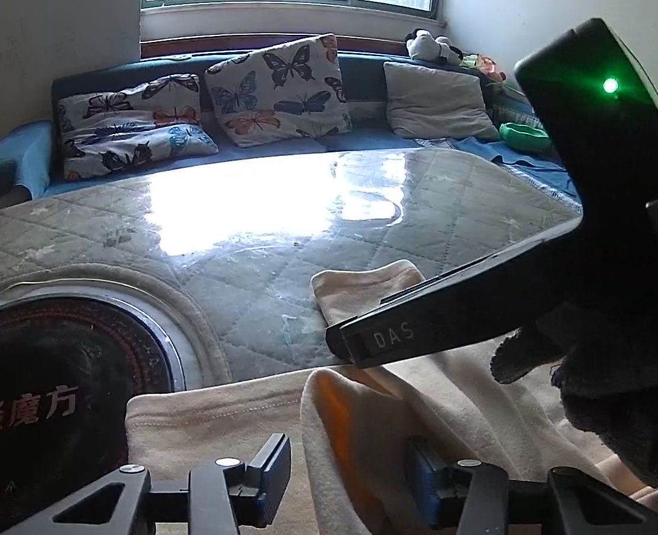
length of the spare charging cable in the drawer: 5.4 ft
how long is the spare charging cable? The spare charging cable is 5.4 ft long.
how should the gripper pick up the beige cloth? Pinch a raised fold gently and lift slowly so the fabric doesn't slip or snag.
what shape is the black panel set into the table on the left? Round, partly cut off
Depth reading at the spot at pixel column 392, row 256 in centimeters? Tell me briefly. Looking through the camera, the spot at pixel column 392, row 256 is about 35.0 centimeters away.
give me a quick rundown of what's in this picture A gripper's jaws are at a beige cloth on a shiny quilted-pattern table, with another black gripper device on the right and a blue sofa with pillows behind.
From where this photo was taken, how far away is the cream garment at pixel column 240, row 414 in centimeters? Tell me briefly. Measured from the camera, the cream garment at pixel column 240, row 414 is 20.2 centimeters away.
